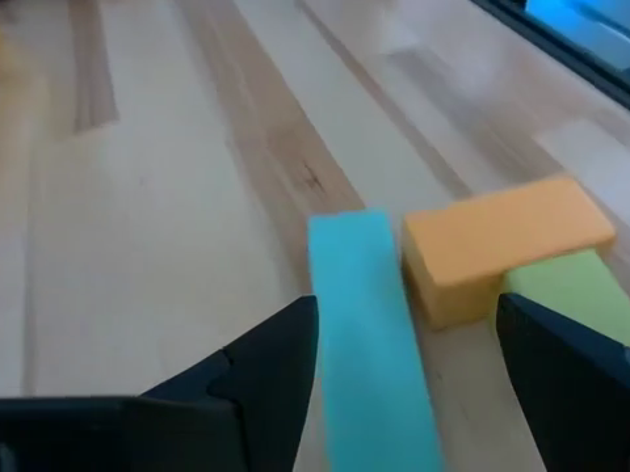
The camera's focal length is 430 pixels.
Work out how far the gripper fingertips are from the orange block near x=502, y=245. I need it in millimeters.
38 mm
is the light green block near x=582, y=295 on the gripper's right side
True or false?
True
